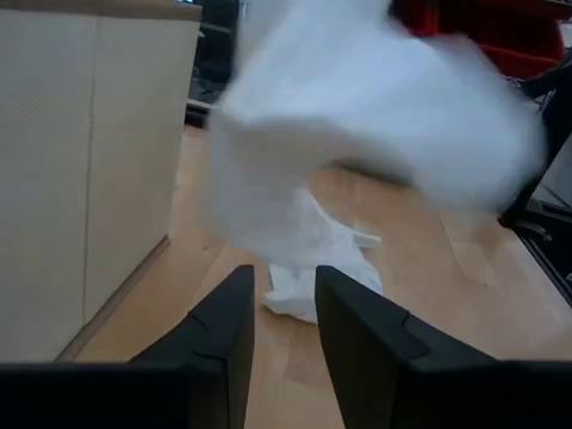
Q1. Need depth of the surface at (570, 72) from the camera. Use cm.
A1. It's 57.7 cm away.

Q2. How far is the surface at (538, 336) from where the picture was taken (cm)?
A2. The camera is 39.5 cm from the surface at (538, 336).

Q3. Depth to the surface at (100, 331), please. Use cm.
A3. I'd say 26.1 cm.

